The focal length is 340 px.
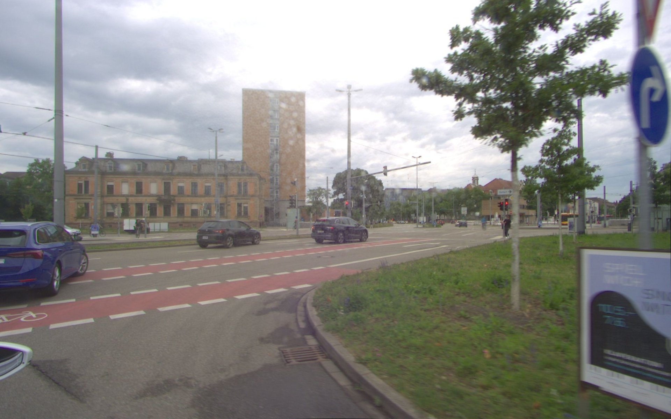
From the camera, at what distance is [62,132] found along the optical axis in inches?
622

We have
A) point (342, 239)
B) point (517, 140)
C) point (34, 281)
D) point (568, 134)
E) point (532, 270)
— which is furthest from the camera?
point (342, 239)

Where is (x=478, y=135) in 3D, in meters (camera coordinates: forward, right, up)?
(6.02, 2.50, 1.36)

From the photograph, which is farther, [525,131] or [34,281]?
[34,281]

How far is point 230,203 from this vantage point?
2763 inches

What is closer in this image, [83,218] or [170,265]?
[170,265]

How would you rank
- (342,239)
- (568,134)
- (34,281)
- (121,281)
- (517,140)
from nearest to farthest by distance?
(517,140) < (34,281) < (121,281) < (568,134) < (342,239)

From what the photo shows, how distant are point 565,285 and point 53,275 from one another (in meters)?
10.5

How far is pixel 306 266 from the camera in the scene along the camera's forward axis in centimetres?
1097

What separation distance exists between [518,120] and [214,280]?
739cm

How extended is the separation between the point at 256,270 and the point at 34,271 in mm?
5223

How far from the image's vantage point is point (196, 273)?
31.9 ft

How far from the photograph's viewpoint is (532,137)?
4900 mm

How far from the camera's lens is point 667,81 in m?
2.17

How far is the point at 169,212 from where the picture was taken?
7005cm

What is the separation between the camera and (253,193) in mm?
70973

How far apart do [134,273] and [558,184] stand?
1482 centimetres

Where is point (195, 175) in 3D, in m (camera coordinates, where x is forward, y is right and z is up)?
(69.86, -28.68, 7.84)

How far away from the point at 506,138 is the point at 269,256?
35.7 ft

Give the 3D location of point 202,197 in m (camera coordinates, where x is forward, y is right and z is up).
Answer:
(70.06, -27.24, 3.66)

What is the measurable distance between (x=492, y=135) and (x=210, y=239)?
1438 centimetres

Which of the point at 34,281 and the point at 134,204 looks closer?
the point at 34,281

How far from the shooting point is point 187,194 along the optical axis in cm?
6968
